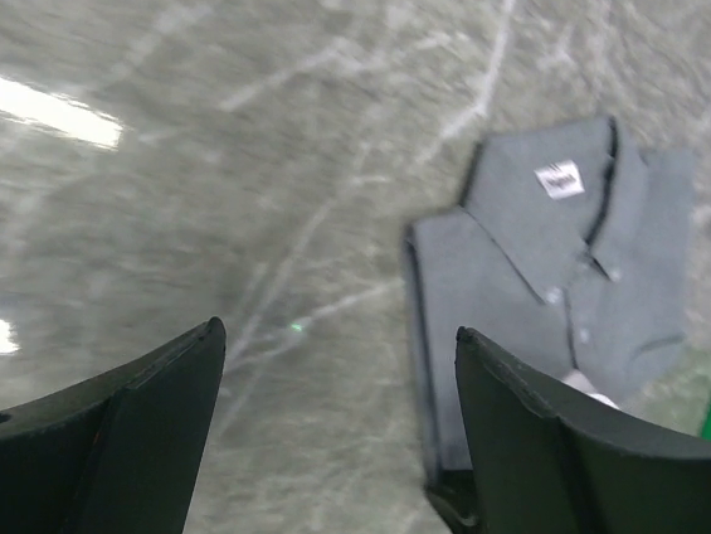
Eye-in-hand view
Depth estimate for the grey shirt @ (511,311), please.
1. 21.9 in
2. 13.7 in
2.
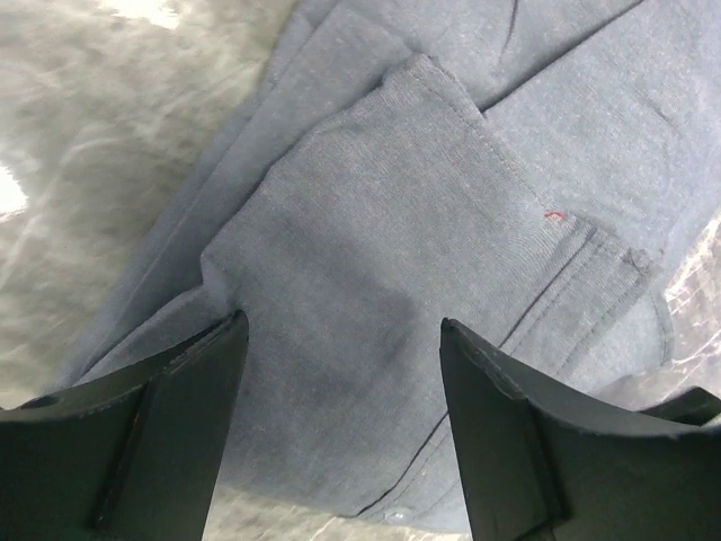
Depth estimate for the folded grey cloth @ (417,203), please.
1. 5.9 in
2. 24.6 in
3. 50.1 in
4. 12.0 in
1.
